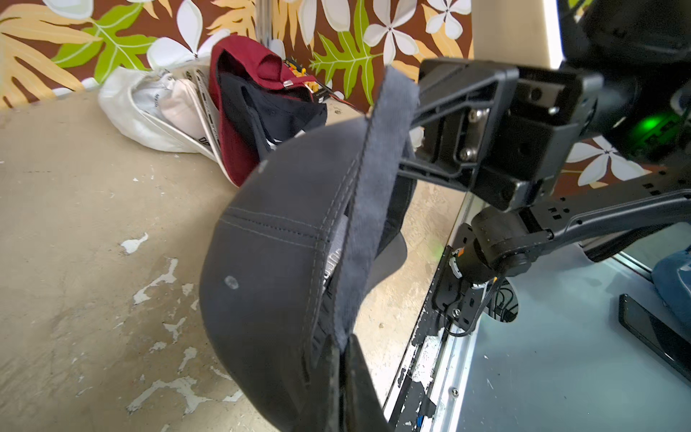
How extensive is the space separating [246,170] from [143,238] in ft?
0.536

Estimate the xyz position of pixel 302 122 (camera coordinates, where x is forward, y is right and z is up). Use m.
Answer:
(0.452, -0.075, 0.157)

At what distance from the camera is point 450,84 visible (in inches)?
5.18

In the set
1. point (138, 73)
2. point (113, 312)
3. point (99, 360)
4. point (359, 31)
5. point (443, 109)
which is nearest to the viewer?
point (443, 109)

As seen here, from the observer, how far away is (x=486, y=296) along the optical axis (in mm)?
412

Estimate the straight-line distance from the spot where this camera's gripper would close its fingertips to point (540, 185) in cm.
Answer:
13.1

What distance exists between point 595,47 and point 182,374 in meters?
0.438

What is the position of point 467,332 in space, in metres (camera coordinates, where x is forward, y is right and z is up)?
(0.340, 0.175, -0.158)

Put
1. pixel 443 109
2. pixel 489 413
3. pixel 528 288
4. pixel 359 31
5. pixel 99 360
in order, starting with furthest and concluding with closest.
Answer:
pixel 359 31 > pixel 528 288 > pixel 489 413 > pixel 99 360 > pixel 443 109

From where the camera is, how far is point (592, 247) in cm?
54.9

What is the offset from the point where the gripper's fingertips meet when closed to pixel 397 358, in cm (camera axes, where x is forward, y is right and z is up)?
(23.6, 7.5, -13.6)

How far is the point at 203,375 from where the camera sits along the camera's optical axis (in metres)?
0.270

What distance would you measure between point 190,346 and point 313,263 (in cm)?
26.5

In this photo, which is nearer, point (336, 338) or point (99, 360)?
point (336, 338)

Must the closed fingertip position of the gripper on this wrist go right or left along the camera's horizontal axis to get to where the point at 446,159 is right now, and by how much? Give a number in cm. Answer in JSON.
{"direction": "right", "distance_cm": 6.6}

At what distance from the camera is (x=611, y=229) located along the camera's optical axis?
1.000 feet

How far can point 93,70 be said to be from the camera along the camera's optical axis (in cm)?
48.1

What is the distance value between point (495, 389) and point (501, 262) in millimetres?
169

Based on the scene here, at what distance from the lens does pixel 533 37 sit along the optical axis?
0.401 feet

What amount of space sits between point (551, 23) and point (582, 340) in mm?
528

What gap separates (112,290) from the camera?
29.1 centimetres

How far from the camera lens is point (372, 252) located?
78 millimetres

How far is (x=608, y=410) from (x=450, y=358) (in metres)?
0.258

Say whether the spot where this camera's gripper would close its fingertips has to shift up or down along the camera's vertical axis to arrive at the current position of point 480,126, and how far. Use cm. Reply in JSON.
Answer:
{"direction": "up", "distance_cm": 9.5}

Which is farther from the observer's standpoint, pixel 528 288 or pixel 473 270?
pixel 528 288

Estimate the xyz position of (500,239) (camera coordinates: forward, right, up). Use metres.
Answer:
(0.324, 0.211, -0.034)

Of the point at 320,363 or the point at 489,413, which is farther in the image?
the point at 489,413
